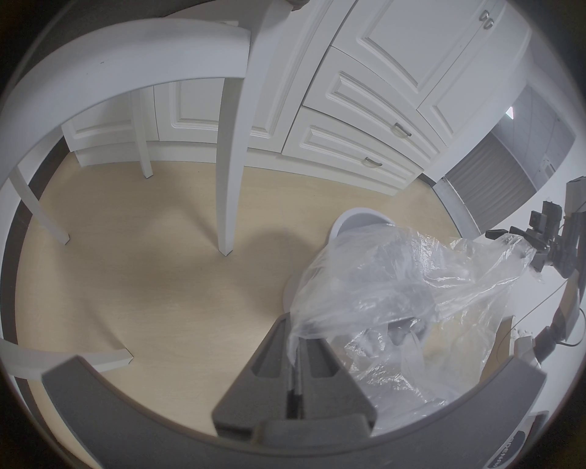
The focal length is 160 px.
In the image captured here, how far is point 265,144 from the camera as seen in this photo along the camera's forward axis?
1.545 feet

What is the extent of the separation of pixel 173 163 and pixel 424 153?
1069 mm

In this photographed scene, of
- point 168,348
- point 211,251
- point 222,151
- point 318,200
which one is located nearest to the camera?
point 222,151

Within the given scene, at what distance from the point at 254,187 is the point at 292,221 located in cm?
17.4

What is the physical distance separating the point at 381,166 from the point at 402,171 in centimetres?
17.0

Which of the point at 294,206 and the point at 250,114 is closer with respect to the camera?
the point at 250,114

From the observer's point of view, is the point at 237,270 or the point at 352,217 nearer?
the point at 352,217

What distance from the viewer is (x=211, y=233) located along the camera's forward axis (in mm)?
376

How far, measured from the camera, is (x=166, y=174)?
1.316ft

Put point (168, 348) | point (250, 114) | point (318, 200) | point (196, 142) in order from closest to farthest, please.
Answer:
point (250, 114) < point (168, 348) < point (196, 142) < point (318, 200)

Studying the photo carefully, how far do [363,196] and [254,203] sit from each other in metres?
0.559

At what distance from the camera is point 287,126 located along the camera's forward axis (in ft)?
1.406

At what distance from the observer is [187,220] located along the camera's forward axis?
365 mm

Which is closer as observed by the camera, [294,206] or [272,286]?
[272,286]

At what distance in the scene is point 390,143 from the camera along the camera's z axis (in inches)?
20.47

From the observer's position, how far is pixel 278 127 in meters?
0.425

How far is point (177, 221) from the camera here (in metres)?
0.352

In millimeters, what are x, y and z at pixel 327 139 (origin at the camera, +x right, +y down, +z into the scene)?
(118, -331, 491)

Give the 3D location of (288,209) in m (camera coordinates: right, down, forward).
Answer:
(-0.013, -0.085, 0.513)

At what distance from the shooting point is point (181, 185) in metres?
0.406

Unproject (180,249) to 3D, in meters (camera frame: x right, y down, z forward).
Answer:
(-0.265, 0.033, 0.324)

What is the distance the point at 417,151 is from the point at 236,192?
0.819 metres

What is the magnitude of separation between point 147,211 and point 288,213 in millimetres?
414
